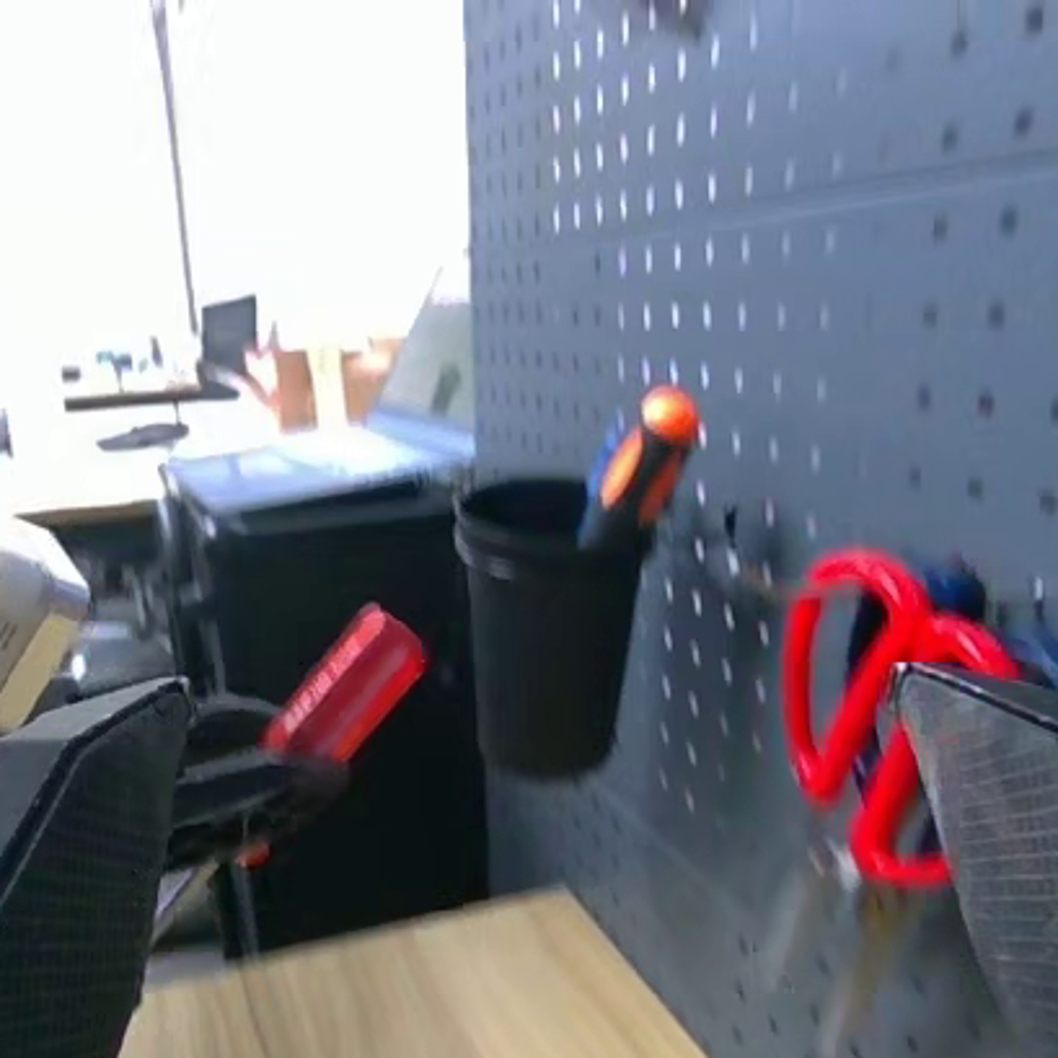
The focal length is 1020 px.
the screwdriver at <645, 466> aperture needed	26 mm
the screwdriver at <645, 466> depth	364 mm
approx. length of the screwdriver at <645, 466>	64 mm
